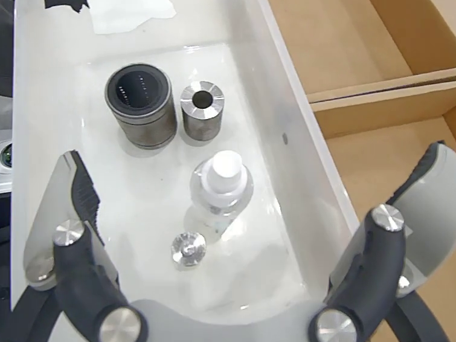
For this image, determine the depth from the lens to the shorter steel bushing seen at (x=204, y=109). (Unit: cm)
roughly 26.5cm
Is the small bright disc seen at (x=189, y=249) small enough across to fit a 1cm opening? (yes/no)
no
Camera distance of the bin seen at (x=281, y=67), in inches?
roughly 8.7in
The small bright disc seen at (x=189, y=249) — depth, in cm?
roughly 20.6cm
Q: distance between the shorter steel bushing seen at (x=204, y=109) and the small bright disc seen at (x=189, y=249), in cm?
roughly 12.1cm
